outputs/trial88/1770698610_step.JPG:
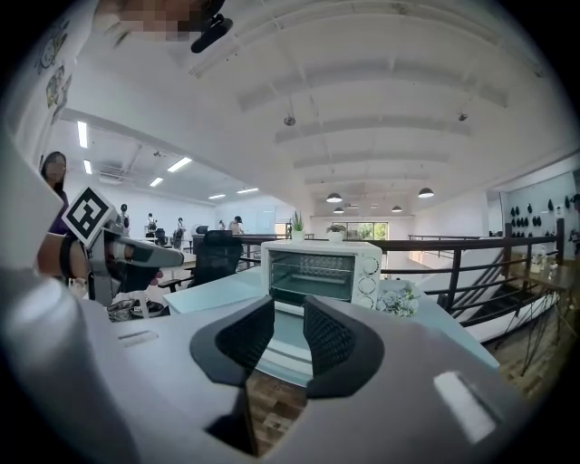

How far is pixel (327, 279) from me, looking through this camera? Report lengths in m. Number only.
0.64
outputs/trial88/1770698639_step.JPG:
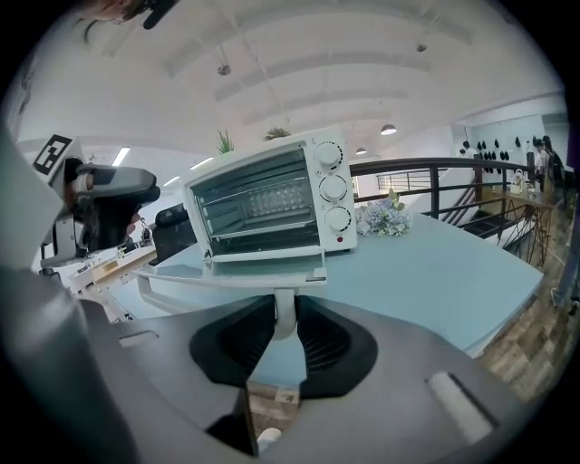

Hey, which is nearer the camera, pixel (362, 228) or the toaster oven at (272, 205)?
pixel (362, 228)
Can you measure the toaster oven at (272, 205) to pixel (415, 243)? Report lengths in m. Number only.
0.49
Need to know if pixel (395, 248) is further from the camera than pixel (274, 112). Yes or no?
no
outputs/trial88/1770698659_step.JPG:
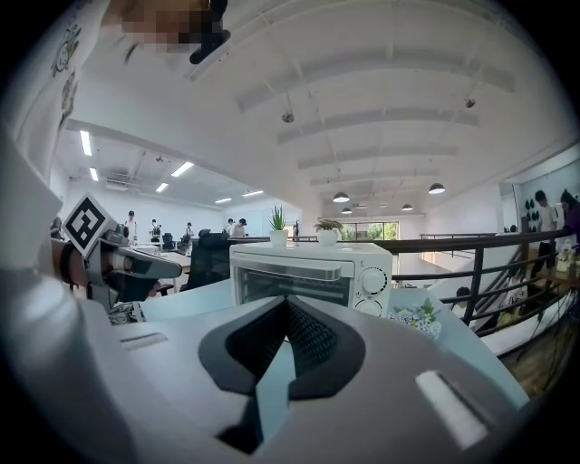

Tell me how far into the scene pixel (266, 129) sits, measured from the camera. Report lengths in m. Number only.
2.84
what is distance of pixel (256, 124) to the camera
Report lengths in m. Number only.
2.65
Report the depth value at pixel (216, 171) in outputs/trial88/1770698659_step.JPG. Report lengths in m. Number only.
2.18
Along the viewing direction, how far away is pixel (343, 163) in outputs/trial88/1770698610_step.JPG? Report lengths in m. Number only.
4.06
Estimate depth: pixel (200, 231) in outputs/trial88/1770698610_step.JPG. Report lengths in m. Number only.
2.46
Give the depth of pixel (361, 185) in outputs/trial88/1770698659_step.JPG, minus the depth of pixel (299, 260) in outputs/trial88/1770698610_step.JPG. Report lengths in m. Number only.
4.34
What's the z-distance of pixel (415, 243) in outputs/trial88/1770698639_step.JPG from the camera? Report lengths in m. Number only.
0.27
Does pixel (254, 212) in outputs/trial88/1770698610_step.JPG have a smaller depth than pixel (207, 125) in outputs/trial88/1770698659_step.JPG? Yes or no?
no
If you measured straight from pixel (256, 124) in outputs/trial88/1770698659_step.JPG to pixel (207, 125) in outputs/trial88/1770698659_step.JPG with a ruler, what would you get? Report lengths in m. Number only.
1.29
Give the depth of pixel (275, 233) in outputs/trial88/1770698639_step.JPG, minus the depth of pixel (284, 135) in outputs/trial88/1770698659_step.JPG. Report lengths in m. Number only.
-2.78
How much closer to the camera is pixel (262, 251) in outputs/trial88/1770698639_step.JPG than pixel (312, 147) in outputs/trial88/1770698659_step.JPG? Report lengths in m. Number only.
3.26
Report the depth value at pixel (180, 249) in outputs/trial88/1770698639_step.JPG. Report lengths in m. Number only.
1.01
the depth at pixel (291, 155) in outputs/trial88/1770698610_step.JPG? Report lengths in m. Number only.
4.10
